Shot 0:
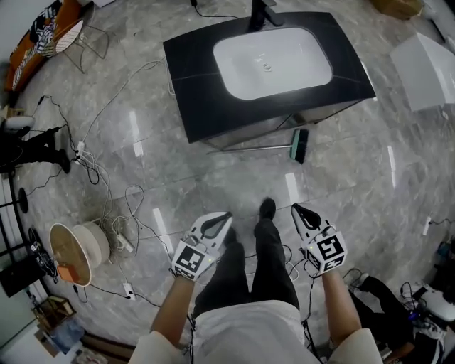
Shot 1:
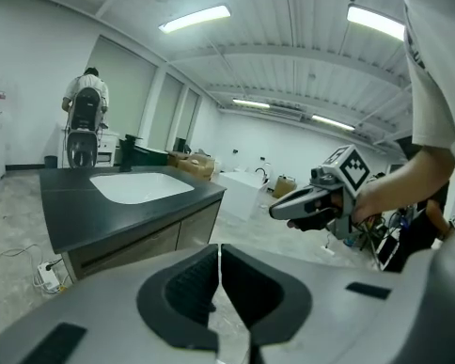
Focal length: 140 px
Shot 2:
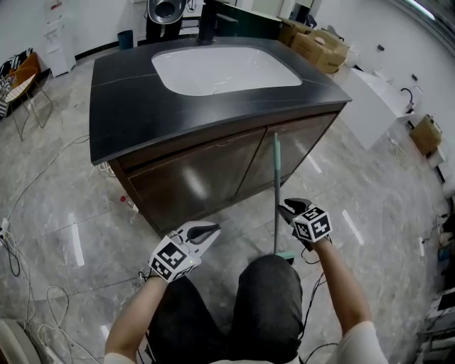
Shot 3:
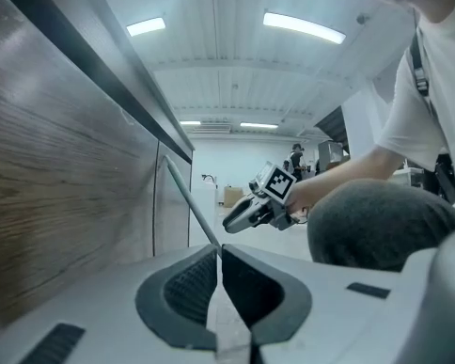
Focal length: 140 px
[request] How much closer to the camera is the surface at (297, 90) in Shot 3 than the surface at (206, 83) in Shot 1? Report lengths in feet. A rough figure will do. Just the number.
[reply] 3
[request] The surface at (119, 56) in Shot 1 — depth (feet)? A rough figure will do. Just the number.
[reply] 6
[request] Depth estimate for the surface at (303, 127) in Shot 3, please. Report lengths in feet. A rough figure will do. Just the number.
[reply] 14
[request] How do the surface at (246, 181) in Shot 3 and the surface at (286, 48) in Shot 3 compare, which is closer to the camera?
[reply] surface at (286, 48) in Shot 3
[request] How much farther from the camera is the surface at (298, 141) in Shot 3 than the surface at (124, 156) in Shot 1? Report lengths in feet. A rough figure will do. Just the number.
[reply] 14
